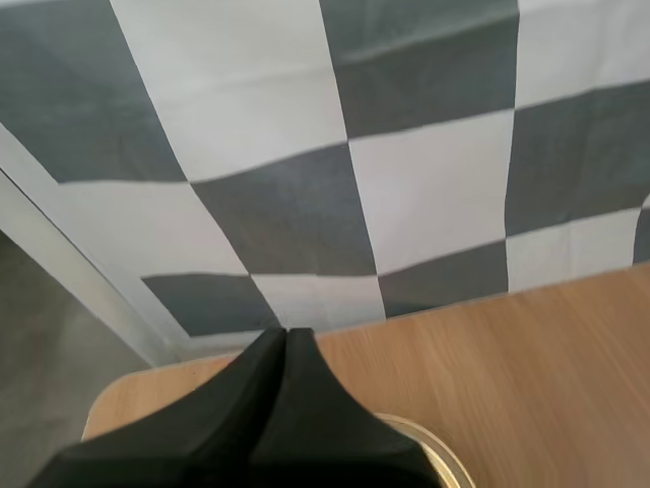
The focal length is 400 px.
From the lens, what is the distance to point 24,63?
0.316m

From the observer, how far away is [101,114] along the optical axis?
0.345 m

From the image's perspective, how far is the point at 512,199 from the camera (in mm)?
430

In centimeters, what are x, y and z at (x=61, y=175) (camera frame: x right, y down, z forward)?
(-27.3, -6.9, 39.5)

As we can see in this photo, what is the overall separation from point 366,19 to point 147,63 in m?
0.182

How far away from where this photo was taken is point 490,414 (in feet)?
1.325

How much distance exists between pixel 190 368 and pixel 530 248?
45.4 centimetres

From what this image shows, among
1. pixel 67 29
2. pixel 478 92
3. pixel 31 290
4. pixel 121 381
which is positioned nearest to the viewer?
pixel 67 29

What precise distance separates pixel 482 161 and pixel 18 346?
6.162 ft

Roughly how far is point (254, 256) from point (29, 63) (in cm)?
26.7

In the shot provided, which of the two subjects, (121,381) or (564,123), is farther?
(121,381)

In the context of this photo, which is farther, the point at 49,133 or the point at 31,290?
the point at 31,290

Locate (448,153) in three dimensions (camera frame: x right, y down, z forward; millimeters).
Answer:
(115, -90, 392)

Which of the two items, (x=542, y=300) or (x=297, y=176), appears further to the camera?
(x=542, y=300)

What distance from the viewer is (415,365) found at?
1.497 ft

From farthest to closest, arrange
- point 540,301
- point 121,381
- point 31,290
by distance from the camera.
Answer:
1. point 31,290
2. point 121,381
3. point 540,301

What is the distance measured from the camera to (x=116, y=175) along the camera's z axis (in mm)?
388

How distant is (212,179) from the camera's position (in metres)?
0.386

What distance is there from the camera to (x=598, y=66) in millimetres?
349

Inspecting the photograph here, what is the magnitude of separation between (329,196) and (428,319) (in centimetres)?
20.7

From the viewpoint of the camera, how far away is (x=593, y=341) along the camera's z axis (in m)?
0.433

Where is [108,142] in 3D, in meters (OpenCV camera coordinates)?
(-0.207, -0.093, 0.363)

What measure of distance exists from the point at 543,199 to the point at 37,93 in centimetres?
50.1
